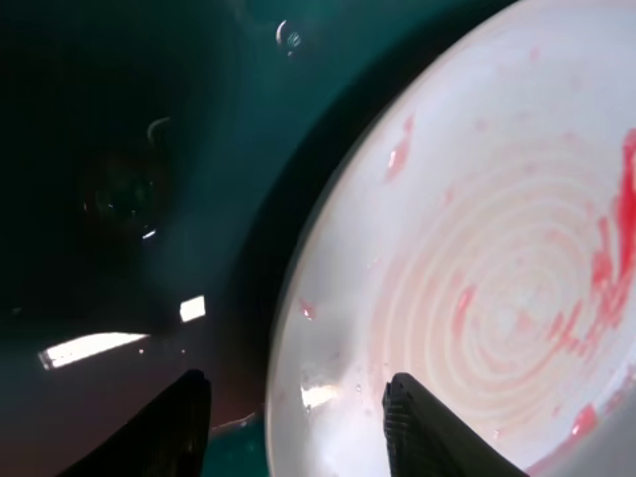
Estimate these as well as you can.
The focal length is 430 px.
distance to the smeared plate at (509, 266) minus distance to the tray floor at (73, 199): 5.8 centimeters
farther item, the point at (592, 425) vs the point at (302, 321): the point at (592, 425)
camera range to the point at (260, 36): 8.7 centimeters
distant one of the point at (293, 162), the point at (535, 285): the point at (535, 285)
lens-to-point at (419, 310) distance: 13.3 centimeters
